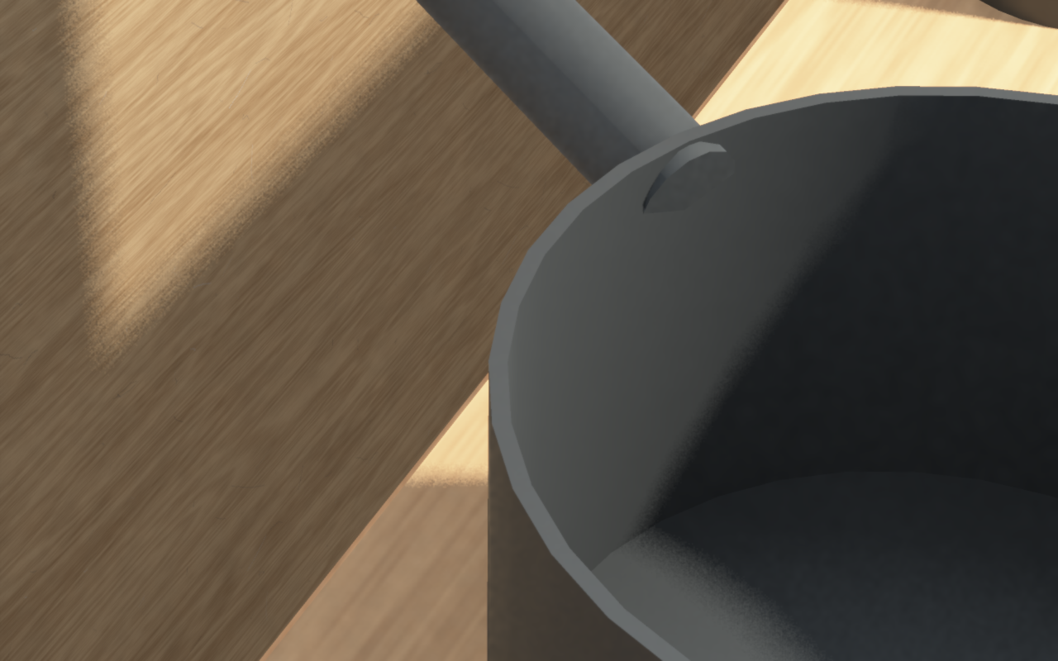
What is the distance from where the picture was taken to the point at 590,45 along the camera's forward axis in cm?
47.9

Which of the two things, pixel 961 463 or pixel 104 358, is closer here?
pixel 961 463

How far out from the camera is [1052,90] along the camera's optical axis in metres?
0.651

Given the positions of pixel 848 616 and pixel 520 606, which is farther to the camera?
pixel 848 616

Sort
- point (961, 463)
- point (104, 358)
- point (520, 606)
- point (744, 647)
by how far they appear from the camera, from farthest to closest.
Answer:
point (104, 358) → point (961, 463) → point (744, 647) → point (520, 606)

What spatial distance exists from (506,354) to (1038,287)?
0.132 metres

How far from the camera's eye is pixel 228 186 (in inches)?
39.91

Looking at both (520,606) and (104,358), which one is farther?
(104,358)

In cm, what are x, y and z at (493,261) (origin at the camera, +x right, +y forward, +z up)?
(-1.7, 131.1, 3.4)

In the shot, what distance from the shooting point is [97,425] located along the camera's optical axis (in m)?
0.978

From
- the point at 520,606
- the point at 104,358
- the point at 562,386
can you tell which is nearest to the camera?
the point at 520,606

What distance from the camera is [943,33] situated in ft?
2.194

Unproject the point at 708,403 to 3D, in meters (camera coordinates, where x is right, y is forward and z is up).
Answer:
(0.035, 0.510, -0.014)

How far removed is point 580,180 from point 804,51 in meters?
0.735

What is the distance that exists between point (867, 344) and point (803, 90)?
14.6 cm

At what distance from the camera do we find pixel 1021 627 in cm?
50.3

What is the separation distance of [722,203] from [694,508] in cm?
7.4

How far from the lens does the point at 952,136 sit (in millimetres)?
485

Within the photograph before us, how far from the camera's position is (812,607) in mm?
505

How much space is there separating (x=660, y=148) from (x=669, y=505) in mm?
88

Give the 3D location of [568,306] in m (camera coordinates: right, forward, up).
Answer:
(0.007, 0.456, 0.004)

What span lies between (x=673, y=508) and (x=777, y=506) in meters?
0.022

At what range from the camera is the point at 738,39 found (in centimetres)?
157.6
